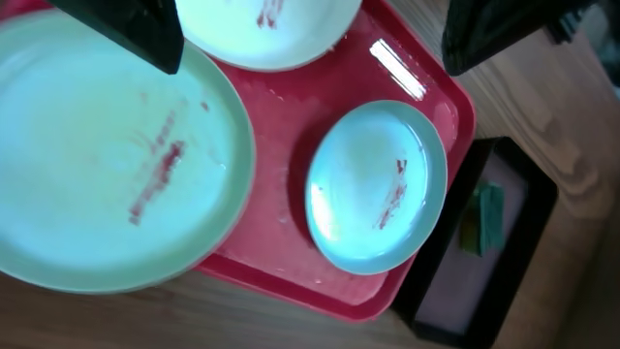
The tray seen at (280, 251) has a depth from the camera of 30.8 centimetres.
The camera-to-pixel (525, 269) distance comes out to 45.6 centimetres.
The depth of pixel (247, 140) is 25.6 centimetres.
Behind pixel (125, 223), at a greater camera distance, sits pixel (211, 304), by 5.8 centimetres.
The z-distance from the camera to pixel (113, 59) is 21.8 centimetres.
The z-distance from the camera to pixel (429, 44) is 35.4 centimetres.
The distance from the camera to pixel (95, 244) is 22.3 centimetres.
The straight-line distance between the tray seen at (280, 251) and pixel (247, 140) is 11.8 centimetres.
